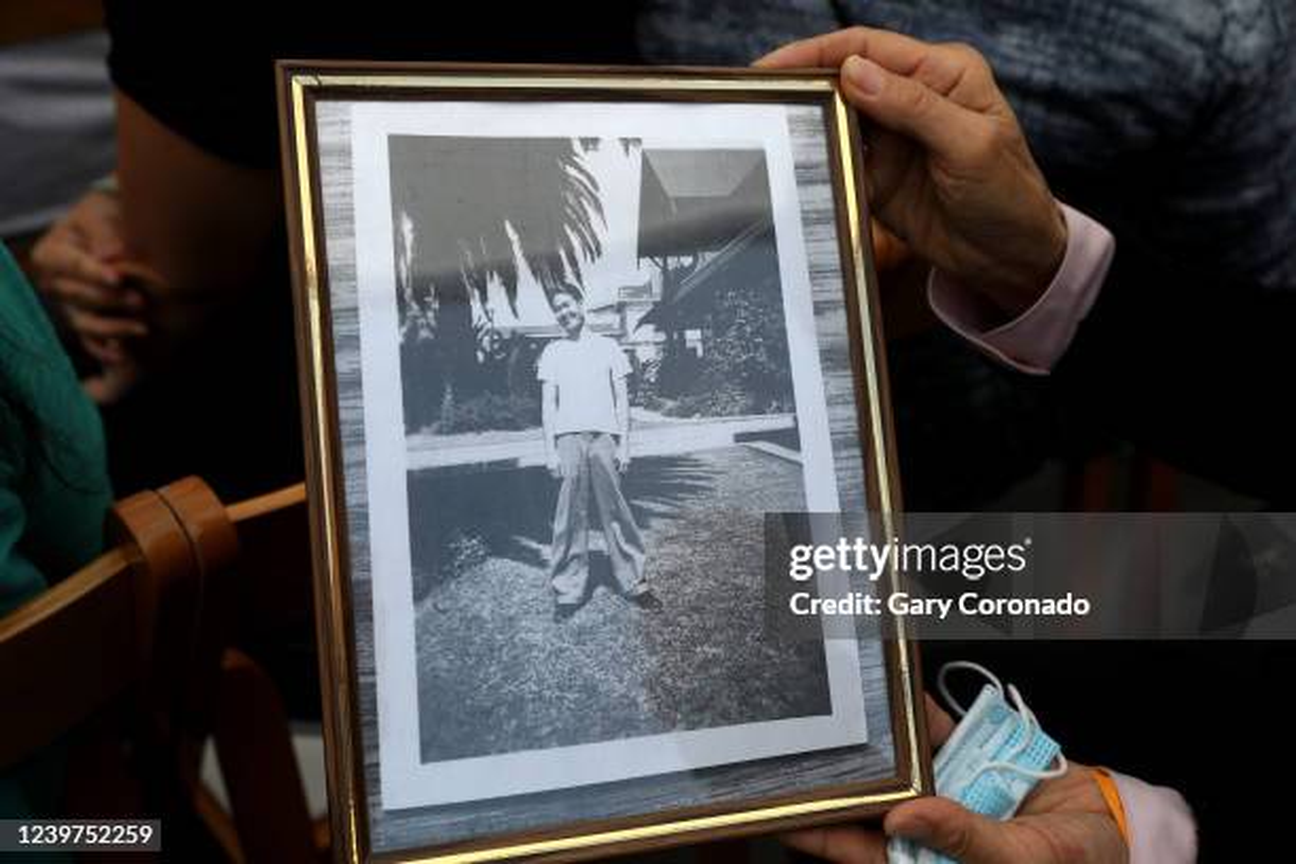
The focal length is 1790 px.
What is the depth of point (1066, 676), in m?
0.813
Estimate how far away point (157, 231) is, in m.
0.912
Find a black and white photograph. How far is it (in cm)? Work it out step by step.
Pixel: (587, 460)
Edge pixels: (568, 79), (613, 841)
Size in the image = √((613 − 568)² + (841 − 79)²) = 763 px
True size ≈ 25.5 cm
Distance = focal length × true size ÷ size in the image = 1790 × 25.5 ÷ 763 = 59.8 cm
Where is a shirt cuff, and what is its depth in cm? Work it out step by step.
Pixel: (1045, 314)
Edge pixels: (968, 339), (1114, 253)
Size in the image = √((1114 − 968)² + (339 − 253)²) = 169 px
True size ≈ 7.6 cm
Distance = focal length × true size ÷ size in the image = 1790 × 7.6 ÷ 169 = 80.5 cm
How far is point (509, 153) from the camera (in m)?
0.603
